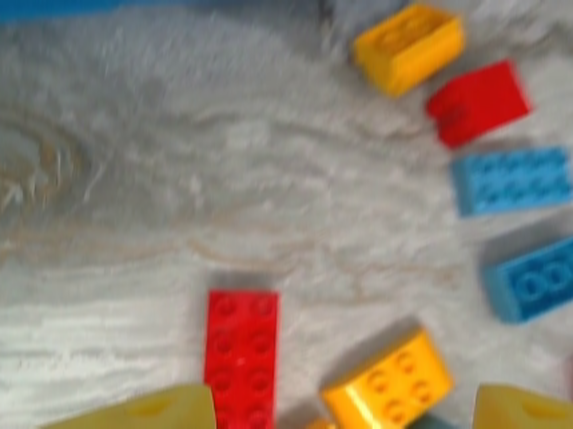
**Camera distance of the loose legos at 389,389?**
~23.9 cm

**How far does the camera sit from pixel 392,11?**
~29.3 cm

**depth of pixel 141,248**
~25.0 cm

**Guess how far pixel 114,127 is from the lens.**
~25.6 cm

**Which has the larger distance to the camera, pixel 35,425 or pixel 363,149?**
pixel 363,149

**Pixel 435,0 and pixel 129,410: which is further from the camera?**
pixel 435,0

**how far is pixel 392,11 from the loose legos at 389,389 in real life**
~20.4 cm

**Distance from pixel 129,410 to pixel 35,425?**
~18.2 cm

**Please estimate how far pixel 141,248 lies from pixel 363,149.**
~12.2 cm

